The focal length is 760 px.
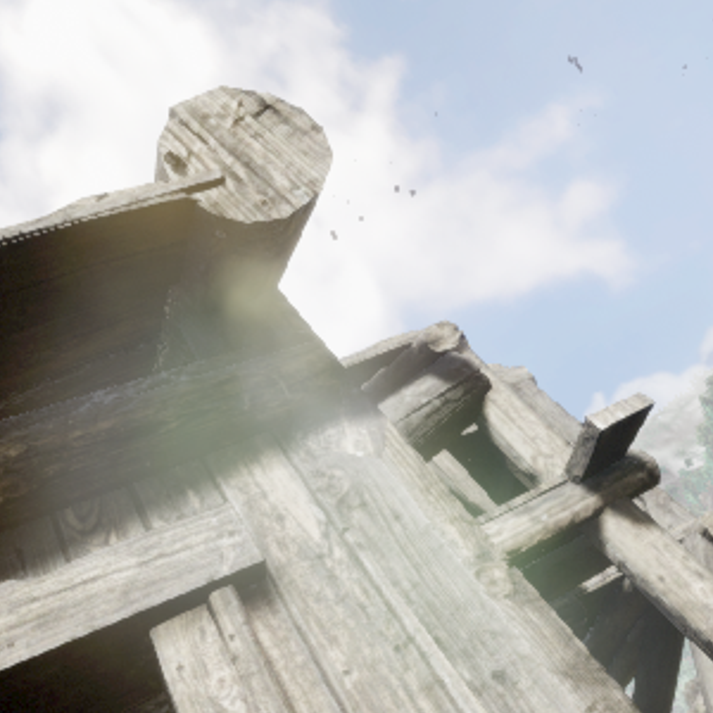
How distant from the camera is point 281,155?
2.42 metres

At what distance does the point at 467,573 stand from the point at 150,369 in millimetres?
2174

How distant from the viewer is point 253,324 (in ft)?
9.02

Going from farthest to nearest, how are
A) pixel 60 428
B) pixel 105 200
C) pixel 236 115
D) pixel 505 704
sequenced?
pixel 236 115 > pixel 60 428 > pixel 105 200 > pixel 505 704

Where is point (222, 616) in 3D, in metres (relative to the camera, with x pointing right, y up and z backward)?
(-0.35, -0.67, -1.92)

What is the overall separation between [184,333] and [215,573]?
129 cm

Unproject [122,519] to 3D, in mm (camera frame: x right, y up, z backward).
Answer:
(-702, -482, -2201)

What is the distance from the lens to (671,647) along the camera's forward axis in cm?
806

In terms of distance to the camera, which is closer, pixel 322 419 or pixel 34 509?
pixel 34 509

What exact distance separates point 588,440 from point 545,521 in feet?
1.97

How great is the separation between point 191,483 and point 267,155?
1.06 metres

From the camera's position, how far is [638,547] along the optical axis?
5.16m

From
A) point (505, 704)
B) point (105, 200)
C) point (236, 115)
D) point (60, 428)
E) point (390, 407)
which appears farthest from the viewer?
point (390, 407)

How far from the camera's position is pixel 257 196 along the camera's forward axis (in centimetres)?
232

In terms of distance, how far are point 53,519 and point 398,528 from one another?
1020 millimetres

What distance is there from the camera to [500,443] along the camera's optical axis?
5968 mm

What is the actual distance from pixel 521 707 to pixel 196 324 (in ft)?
5.76

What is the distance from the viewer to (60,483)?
2216 mm

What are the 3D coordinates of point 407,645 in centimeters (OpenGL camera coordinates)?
(12, -72, -193)

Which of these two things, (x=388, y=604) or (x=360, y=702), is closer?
(x=360, y=702)

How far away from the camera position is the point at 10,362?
108 inches

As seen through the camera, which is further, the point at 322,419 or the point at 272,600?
the point at 322,419

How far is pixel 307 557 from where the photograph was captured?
2.11 metres
